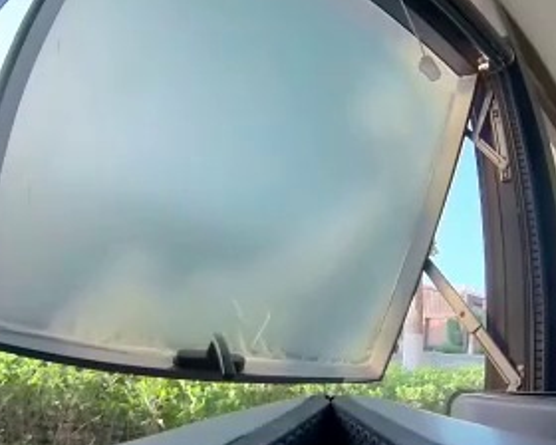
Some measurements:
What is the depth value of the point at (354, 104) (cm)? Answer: approximately 54.0 cm
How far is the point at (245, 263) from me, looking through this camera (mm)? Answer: approximately 506 mm
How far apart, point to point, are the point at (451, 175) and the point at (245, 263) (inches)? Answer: approximately 18.5 in
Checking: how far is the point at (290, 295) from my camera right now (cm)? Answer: approximately 54.2 cm
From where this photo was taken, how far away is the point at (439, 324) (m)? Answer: approximately 0.550 m
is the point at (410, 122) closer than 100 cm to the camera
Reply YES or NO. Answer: YES
